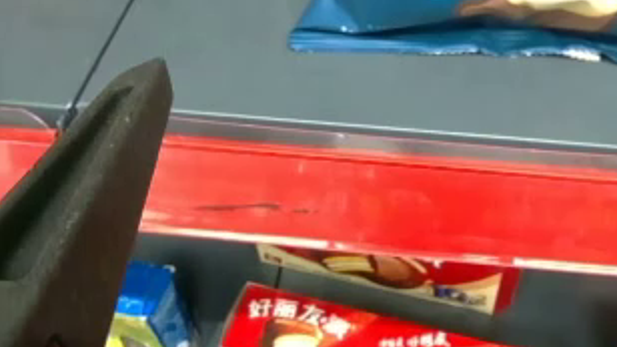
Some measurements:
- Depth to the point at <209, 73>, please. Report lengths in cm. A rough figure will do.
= 25
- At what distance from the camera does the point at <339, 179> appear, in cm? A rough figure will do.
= 23
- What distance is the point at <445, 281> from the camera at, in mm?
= 578
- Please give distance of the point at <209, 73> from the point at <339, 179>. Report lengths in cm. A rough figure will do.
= 7
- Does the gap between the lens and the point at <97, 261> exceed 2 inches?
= Yes.
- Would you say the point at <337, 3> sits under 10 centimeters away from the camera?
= No.
